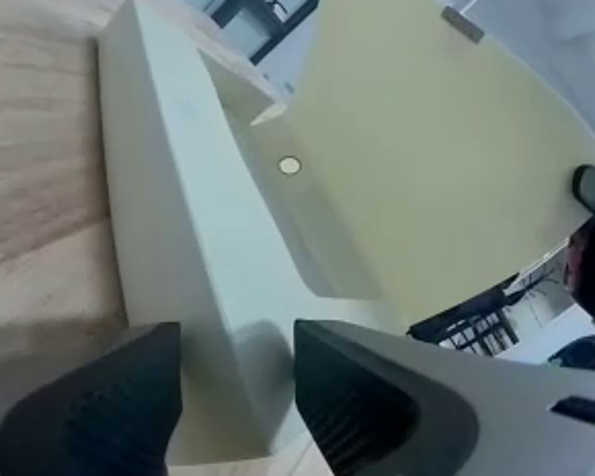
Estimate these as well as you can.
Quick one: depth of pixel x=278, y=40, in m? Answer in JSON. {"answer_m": 2.037}
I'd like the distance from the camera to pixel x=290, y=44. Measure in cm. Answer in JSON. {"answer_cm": 205.4}
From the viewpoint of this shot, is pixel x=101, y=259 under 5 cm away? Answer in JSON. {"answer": false}
